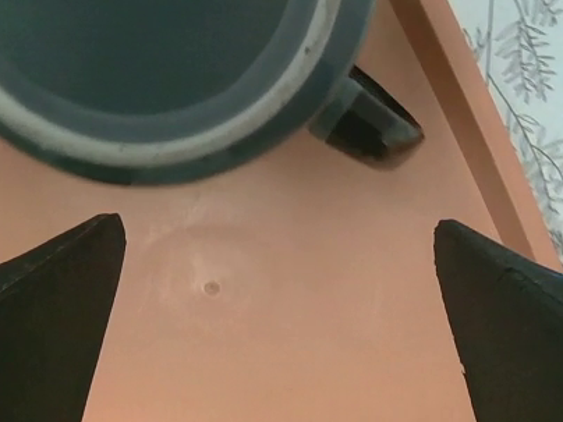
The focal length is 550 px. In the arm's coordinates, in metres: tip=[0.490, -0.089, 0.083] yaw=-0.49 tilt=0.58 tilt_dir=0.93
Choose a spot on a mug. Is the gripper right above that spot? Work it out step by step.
Mug: at (145, 2)
Spot straight below the gripper: (265, 177)
Gap right in the image ≈ -0.025 m
Gap up in the image ≈ 0.060 m
Image right, in the arm's axes = (cos(yaw), sin(yaw)) = (cos(-0.49), sin(-0.49)) = (0.882, -0.471)
Image up, in the arm's axes = (-sin(yaw), cos(yaw)) = (0.471, 0.882)
Move = gap right * image right + gap up * image up = -0.025 * (0.882, -0.471) + 0.060 * (0.471, 0.882) = (0.006, 0.065) m
Target = tip + move = (0.490, -0.089) + (0.006, 0.065) = (0.496, -0.024) m
Distance to move = sqrt(0.006^2 + 0.065^2) = 0.065 m
Lined up (within 0.02 m)? 0.065 >= 0.02, so no
